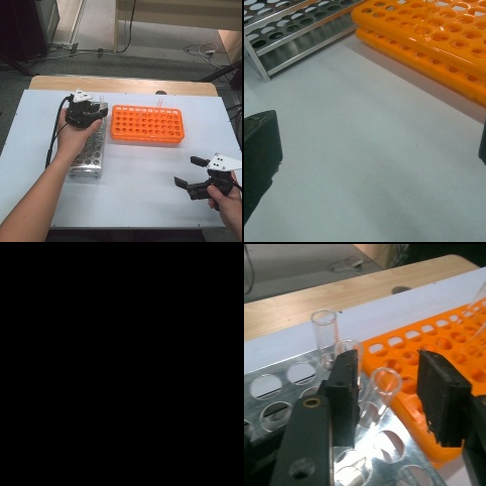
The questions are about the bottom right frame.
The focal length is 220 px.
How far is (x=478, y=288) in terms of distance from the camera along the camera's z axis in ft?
1.335

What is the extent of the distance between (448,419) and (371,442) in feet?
0.183

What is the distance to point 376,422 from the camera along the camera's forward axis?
130 mm

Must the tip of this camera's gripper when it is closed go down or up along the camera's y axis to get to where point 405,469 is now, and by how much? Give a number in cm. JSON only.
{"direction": "down", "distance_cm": 5.4}

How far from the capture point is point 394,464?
0.386ft

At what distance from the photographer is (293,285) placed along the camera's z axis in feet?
5.025

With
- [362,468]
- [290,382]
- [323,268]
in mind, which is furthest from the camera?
[323,268]

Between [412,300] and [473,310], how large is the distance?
0.109m

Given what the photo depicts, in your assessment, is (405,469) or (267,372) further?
(267,372)

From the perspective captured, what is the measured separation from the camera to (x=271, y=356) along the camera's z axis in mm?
248

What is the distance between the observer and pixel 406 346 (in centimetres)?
21.3

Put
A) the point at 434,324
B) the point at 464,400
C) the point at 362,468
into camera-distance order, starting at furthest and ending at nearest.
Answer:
1. the point at 434,324
2. the point at 362,468
3. the point at 464,400

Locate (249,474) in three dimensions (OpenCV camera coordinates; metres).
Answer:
(-0.031, 0.030, 0.059)

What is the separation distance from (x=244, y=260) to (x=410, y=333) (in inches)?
69.23

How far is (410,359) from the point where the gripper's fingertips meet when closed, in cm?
9.9

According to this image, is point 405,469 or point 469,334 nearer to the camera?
point 405,469

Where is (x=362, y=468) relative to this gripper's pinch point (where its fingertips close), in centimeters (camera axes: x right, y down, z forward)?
(-1.2, 5.2, 0.2)

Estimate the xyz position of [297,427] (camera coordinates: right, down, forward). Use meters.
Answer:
(-0.019, 0.018, 0.062)

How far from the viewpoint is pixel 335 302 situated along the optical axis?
0.362m

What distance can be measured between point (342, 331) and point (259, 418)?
182 millimetres

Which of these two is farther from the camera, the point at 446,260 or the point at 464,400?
the point at 446,260

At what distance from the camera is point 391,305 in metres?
0.337

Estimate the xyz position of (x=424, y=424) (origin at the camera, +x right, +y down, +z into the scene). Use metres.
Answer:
(0.045, 0.044, 0.162)

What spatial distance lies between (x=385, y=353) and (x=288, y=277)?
1.626m

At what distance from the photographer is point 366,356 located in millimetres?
198

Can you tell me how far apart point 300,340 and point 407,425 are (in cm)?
17.0

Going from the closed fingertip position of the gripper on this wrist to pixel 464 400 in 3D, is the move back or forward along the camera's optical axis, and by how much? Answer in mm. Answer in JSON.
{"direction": "back", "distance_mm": 33}
